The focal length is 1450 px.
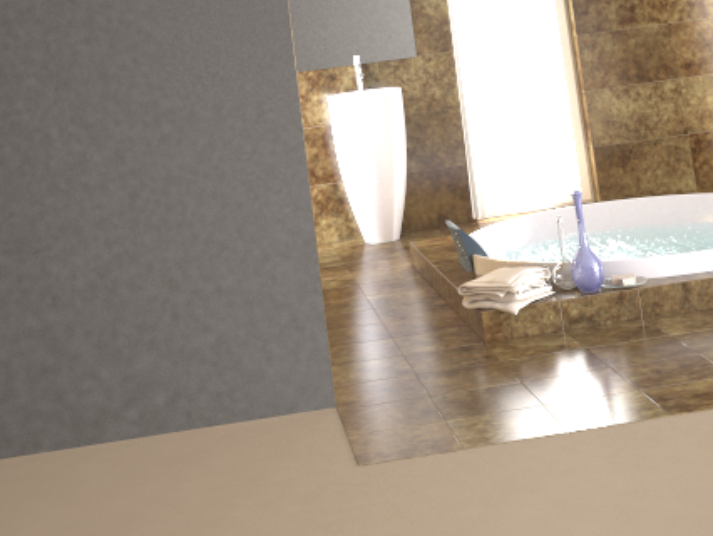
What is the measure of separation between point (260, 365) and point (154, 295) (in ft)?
1.49

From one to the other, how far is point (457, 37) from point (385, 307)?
2.61 metres

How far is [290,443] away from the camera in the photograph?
5.19 m

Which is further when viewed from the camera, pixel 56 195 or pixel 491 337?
pixel 491 337

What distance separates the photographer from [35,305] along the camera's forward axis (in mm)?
5384

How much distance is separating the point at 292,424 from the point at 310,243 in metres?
0.61

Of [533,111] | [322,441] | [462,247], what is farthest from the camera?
[533,111]

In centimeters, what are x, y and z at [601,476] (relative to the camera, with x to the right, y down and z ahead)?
(69, 56, 447)

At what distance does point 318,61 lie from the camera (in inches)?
360

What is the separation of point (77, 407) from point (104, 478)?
45cm

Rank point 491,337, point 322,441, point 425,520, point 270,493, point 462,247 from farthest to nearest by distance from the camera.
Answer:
point 462,247 → point 491,337 → point 322,441 → point 270,493 → point 425,520

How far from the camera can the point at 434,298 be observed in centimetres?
722

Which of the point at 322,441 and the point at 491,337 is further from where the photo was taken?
the point at 491,337

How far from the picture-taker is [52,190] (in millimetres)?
5328

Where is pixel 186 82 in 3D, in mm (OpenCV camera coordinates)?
(-621, -654, 5319)

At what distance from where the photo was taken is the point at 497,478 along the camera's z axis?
457 centimetres

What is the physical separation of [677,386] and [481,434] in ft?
2.44

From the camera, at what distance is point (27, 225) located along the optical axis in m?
5.34

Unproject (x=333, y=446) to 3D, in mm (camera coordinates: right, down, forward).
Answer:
(-75, 551, 5091)

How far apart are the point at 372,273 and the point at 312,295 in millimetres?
2613

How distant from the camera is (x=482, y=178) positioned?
368 inches

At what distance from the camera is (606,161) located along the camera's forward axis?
31.0 ft

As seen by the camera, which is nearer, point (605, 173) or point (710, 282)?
point (710, 282)
